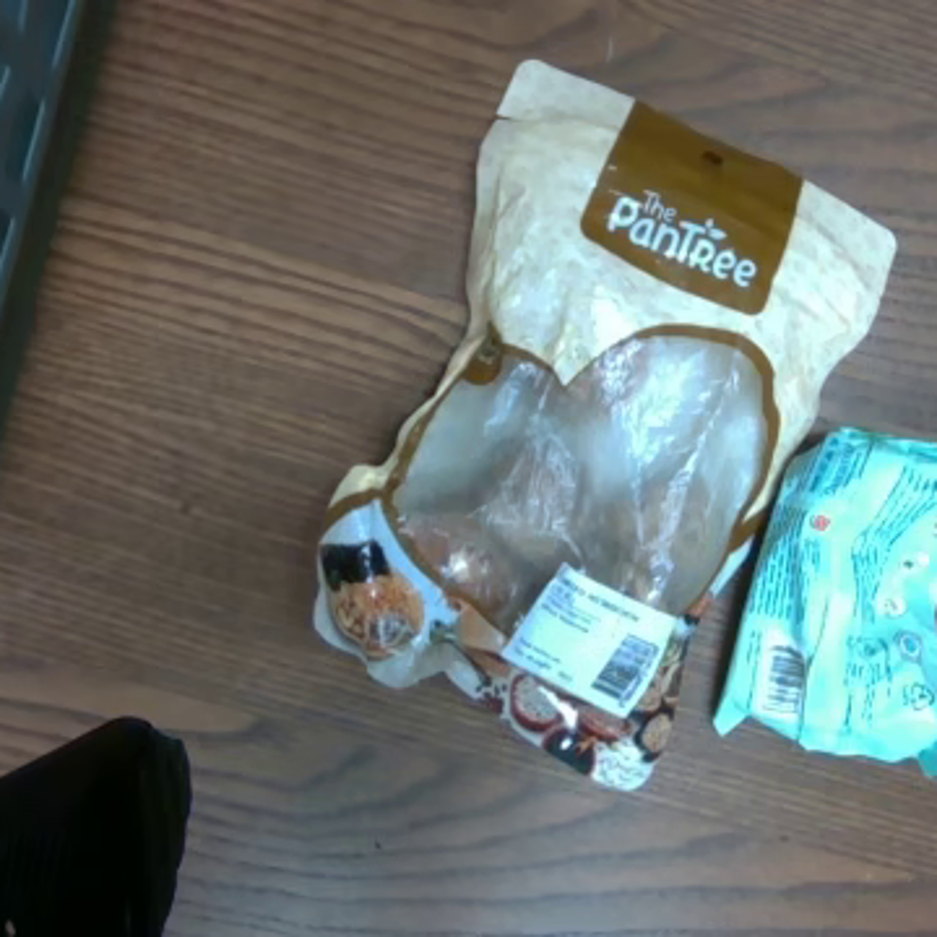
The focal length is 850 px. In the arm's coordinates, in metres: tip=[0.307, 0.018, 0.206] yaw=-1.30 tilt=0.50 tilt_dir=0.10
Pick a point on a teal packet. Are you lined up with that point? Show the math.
Teal packet: at (891, 503)
Where the gripper would land: (522, 593)
Offset right in the image ≈ 0.124 m
Offset up in the image ≈ 0.031 m
Image right, in the arm's axes = (cos(yaw), sin(yaw)) = (cos(-1.30), sin(-1.30)) = (0.267, -0.964)
Image up, in the arm's axes = (-sin(yaw), cos(yaw)) = (0.964, 0.267)
Move = offset right · image right + offset up · image up = 0.124 · (0.267, -0.964) + 0.031 · (0.964, 0.267) = (0.063, -0.111) m
Goal = tip + move = (0.307, 0.018) + (0.063, -0.111) = (0.370, -0.093) m
Length of the move = √(0.063² + (-0.111)²) = 0.128 m
Lined up (within 0.02 m)? 0.128 ≥ 0.02, so no
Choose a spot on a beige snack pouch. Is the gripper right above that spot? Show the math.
Beige snack pouch: at (532, 550)
Where the gripper would land: (522, 593)
Offset right in the image ≈ 0.003 m
Offset up in the image ≈ 0.014 m
Image right, in the arm's axes = (cos(yaw), sin(yaw)) = (cos(-1.30), sin(-1.30)) = (0.267, -0.964)
Image up, in the arm's axes = (-sin(yaw), cos(yaw)) = (0.964, 0.267)
Move = offset right · image right + offset up · image up = 0.003 · (0.267, -0.964) + 0.014 · (0.964, 0.267) = (0.014, 0.001) m
Goal = tip + move = (0.307, 0.018) + (0.014, 0.001) = (0.321, 0.019) m
Length of the move = √(0.014² + 0.001²) = 0.014 m
Lined up (within 0.02 m)? 0.014 < 0.02, so yes
